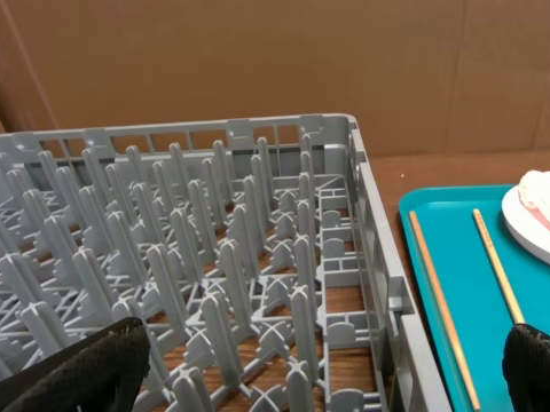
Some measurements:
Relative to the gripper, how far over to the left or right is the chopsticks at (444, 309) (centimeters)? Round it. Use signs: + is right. 10
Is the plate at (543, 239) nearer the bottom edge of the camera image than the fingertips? no
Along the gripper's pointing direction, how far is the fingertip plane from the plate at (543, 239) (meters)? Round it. 0.24
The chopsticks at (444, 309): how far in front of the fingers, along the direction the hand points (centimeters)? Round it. 18
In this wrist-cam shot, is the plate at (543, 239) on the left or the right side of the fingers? right
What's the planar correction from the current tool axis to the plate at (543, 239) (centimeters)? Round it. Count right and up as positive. [21, -12]
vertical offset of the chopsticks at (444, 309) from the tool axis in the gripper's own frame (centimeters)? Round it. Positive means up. -15
